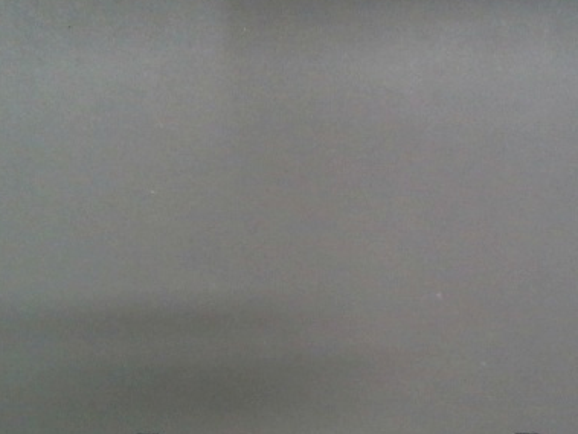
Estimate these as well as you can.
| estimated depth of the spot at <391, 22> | 21.1 in |
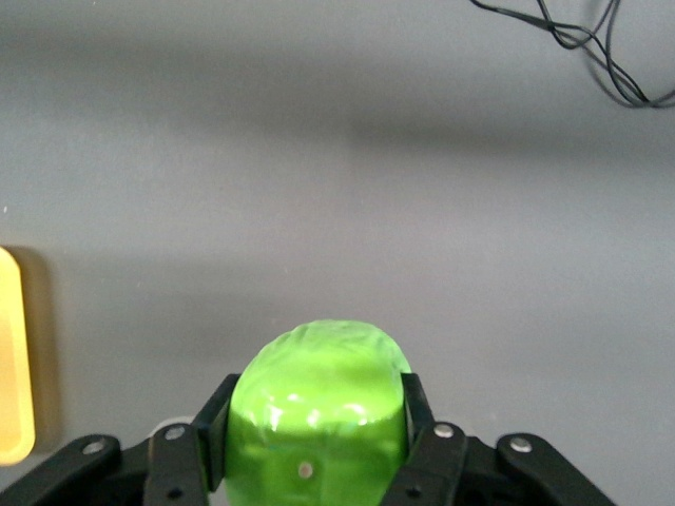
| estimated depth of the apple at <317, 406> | 4.8 in |
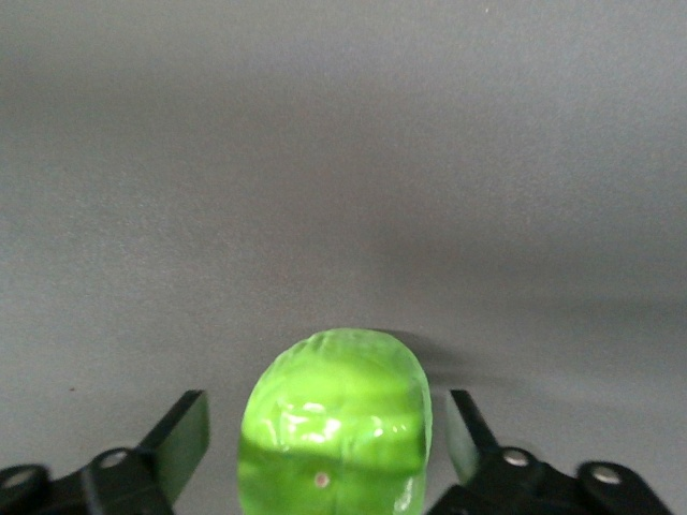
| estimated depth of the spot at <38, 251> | 7.5 in |
